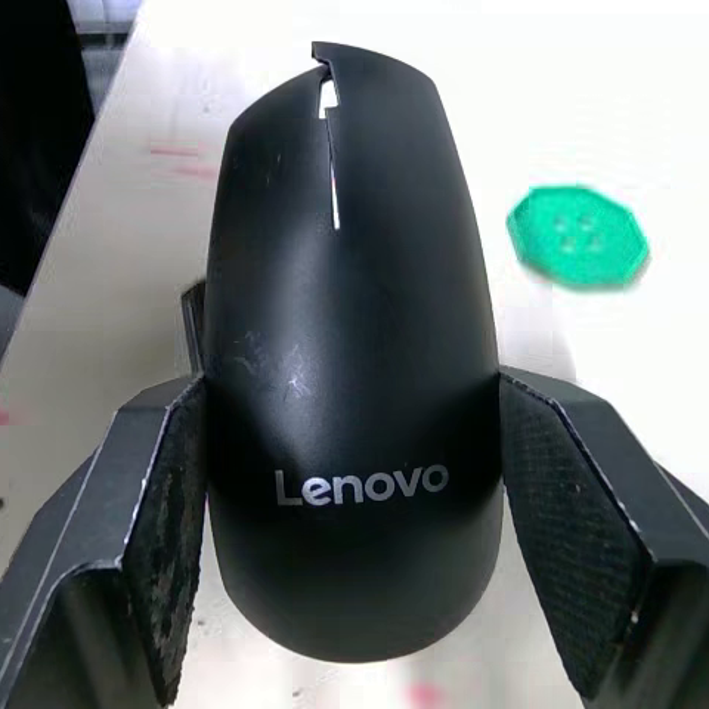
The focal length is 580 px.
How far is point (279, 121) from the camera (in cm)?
10.3
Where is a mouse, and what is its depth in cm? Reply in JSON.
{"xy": [349, 362], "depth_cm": 8.7}
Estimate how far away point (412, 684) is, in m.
0.127
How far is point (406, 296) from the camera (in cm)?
9.1
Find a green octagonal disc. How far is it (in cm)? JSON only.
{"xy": [569, 232], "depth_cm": 20.2}
